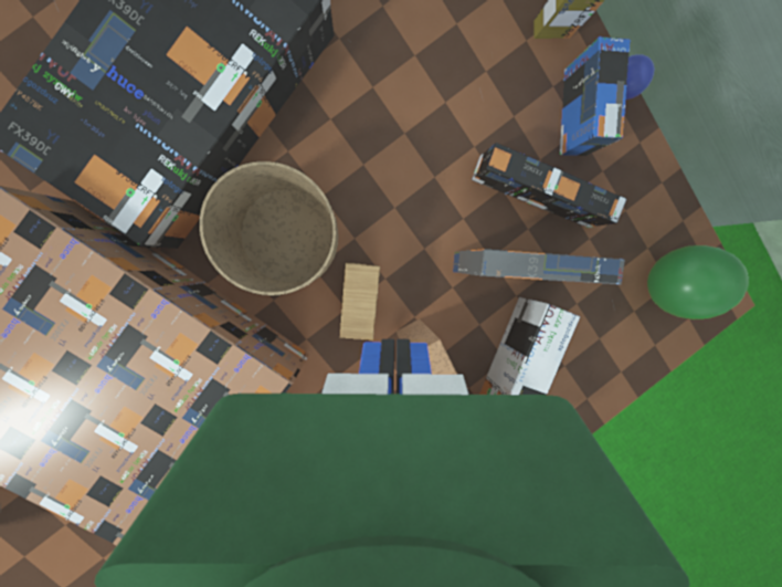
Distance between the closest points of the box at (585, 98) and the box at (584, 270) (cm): 9.5 centimetres
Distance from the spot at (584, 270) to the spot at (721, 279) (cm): 12.7 centimetres
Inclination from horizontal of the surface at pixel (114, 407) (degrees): 0 degrees
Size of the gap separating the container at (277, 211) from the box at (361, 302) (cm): 1.0 centimetres
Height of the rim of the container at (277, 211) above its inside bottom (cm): 6.0 centimetres
